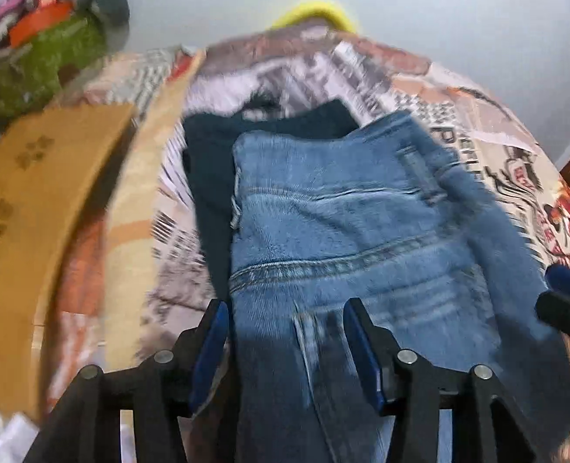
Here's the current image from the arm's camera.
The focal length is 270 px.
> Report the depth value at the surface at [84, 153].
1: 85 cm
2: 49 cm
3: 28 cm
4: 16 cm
3
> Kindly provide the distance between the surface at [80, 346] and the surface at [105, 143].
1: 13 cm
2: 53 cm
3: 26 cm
3
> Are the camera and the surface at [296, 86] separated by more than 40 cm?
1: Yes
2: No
2
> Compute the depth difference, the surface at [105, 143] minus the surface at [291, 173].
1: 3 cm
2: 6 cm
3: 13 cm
3
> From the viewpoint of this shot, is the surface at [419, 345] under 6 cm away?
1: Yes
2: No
2
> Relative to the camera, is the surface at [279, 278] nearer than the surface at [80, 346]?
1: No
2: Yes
2
